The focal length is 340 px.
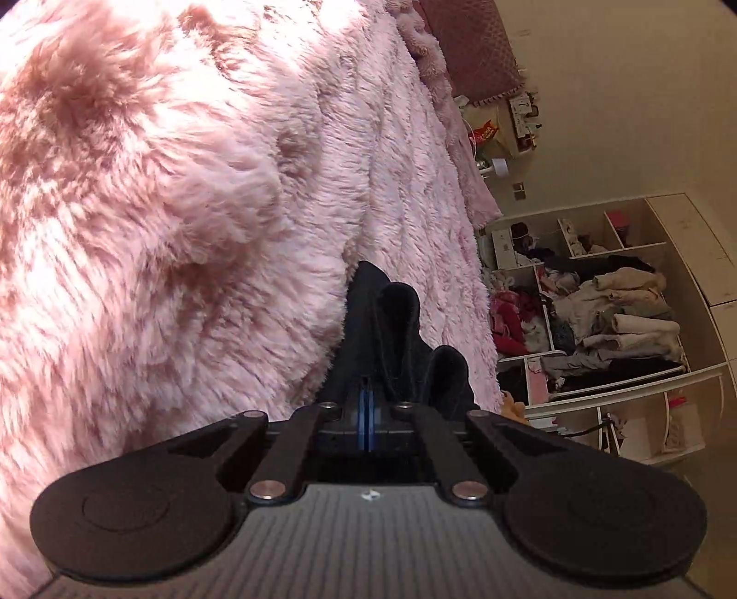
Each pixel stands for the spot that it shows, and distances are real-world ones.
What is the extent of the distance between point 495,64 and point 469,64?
0.169 meters

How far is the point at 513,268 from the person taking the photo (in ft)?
8.360

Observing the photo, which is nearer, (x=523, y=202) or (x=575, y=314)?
(x=575, y=314)

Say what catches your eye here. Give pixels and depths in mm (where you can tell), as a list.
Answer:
- small cluttered nightstand (502,133): 1874 mm
- dark pants (396,331)
- fluffy pink blanket (194,221)

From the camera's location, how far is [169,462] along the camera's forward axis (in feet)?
0.201

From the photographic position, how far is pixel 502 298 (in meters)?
2.402

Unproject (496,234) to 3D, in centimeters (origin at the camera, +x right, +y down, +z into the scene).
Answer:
(112.4, -61.6, 281.6)

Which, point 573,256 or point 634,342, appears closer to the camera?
point 634,342

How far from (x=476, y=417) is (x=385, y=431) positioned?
27 mm

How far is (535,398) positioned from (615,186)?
1902mm

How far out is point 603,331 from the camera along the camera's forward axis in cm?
189.3

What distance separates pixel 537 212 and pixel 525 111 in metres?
1.053

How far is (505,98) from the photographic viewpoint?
1.753 metres

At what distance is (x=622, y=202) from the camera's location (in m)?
2.301

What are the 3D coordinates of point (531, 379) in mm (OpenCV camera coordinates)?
(1058, 479, 2003)

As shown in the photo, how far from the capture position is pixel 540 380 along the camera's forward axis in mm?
1983

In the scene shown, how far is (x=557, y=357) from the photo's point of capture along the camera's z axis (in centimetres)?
199.7

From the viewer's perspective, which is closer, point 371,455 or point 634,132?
point 371,455
